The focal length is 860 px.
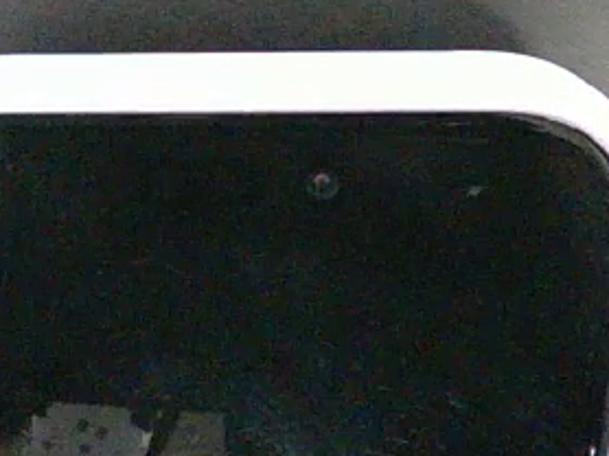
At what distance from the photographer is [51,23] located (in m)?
0.09

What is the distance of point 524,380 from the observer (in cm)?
8.4

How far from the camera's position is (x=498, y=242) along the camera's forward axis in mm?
79

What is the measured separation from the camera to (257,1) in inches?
3.40

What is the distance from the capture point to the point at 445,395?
0.09m

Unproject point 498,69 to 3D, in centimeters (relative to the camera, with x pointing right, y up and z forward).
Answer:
(1.7, 1.4, 7.4)

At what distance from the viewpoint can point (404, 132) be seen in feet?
0.25

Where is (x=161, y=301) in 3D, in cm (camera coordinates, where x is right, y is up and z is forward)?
(-1.3, -0.7, 8.1)

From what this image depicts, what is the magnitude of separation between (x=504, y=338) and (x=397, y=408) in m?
0.01

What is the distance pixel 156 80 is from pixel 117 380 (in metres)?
0.03

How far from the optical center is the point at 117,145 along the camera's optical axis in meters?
0.07

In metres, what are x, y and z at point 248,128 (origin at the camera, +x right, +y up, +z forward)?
(-0.005, 0.009, 0.074)

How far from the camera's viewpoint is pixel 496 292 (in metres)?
0.08

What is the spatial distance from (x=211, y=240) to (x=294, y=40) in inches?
0.93

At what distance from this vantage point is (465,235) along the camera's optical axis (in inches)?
3.11

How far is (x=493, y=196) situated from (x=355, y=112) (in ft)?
0.05

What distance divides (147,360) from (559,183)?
0.04 m
